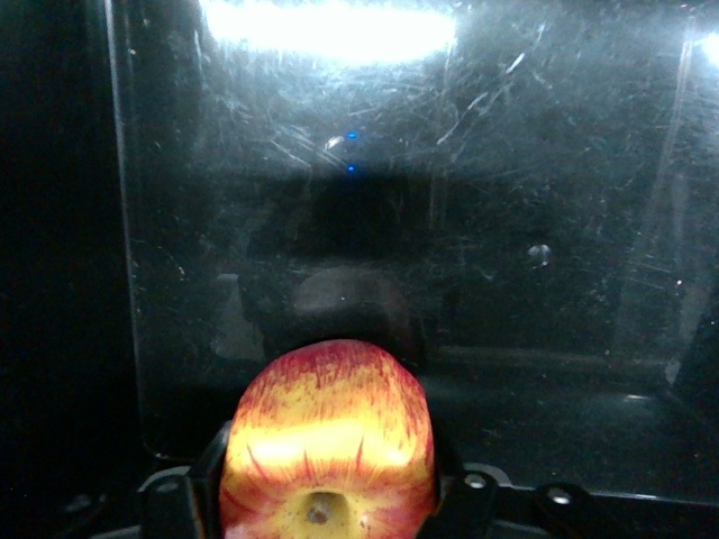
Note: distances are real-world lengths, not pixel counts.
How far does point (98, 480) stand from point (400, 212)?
154 mm

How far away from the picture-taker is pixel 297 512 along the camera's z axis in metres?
0.122

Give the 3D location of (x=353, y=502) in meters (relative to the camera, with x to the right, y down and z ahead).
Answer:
(-0.003, 0.064, 0.122)

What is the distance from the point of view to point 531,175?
0.151m

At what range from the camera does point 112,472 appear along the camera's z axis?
0.174m

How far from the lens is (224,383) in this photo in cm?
18.2

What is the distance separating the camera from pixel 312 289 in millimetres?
167

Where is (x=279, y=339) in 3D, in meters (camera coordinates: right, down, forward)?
(-0.034, 0.026, 0.175)

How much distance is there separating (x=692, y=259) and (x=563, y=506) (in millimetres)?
115

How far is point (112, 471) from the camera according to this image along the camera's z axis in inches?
6.85

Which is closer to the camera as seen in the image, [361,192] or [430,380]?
[361,192]

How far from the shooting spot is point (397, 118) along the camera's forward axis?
14.5 centimetres

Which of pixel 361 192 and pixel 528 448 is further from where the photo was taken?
pixel 528 448

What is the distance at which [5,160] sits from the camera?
0.113 meters

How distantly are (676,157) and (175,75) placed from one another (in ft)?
0.560

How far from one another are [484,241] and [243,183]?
0.293 ft

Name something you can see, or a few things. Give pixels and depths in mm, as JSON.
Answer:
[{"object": "red-and-yellow streaked apple", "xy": [327, 444], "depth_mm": 119}]

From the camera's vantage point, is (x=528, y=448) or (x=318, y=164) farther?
(x=528, y=448)
